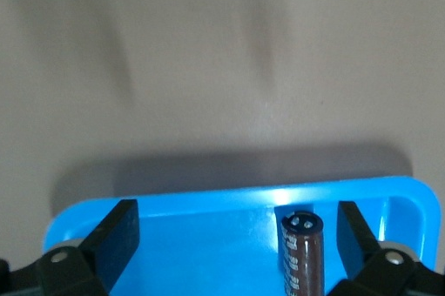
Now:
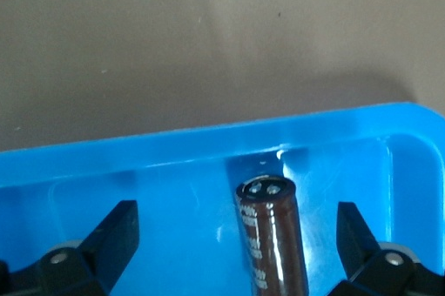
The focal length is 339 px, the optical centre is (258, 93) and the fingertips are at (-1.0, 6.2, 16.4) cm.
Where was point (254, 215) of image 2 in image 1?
[295, 242]
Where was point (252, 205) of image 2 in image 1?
[294, 236]
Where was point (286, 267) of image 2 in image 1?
[312, 276]
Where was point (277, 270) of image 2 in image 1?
[306, 278]
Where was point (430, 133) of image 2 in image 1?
[417, 197]
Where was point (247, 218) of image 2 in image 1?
[290, 244]
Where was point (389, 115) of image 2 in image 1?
[391, 184]
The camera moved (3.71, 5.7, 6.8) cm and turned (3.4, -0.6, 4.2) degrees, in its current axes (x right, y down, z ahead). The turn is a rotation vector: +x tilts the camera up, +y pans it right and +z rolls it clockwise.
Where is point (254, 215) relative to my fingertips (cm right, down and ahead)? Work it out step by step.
In image 1: (295, 242)
Lens distortion: small
Without the rotation = (295, 242) rotated by (-3.4, 0.6, -4.2) degrees = (312, 264)
Shift in x = 312 - 254 = 58 px
Pixels from centre = 312 - 258 = 54 px
Depth = (focal length * move right - pixels from centre * move ahead) / shift = (339 * 3.71 - 54 * 6.8) / 58 = (1257.69 - 367.2) / 58 = 890.49 / 58 = 15.4 cm
Right of the camera = (x - centre x) * depth / focal length = (254 - 258) * 15.4 / 339 = -0.2 cm
Down from the camera = (y - centre y) * depth / focal length = (215 - 93) * 15.4 / 339 = 5.5 cm
Offset = (right, down, depth) - fingertips = (-0.2, 5.5, 15.4) - (-1.0, 6.2, 16.4) = (0.8, -0.7, -1.0) cm
Between the fingers? yes
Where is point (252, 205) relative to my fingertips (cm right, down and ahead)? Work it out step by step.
In image 1: (294, 236)
Lens distortion: small
Without the rotation = (294, 236) rotated by (-3.4, 0.6, -4.2) degrees = (310, 257)
Shift in x = 310 - 252 = 58 px
Pixels from centre = 310 - 258 = 52 px
Depth = (focal length * move right - pixels from centre * move ahead) / shift = (339 * 3.71 - 52 * 6.8) / 58 = (1257.69 - 353.6) / 58 = 904.09 / 58 = 15.6 cm
Right of the camera = (x - centre x) * depth / focal length = (252 - 258) * 15.6 / 339 = -0.3 cm
Down from the camera = (y - centre y) * depth / focal length = (205 - 93) * 15.6 / 339 = 5.2 cm
Offset = (right, down, depth) - fingertips = (-0.3, 5.2, 15.6) - (-1.0, 6.2, 16.4) = (0.7, -1.0, -0.8) cm
Between the fingers? maybe
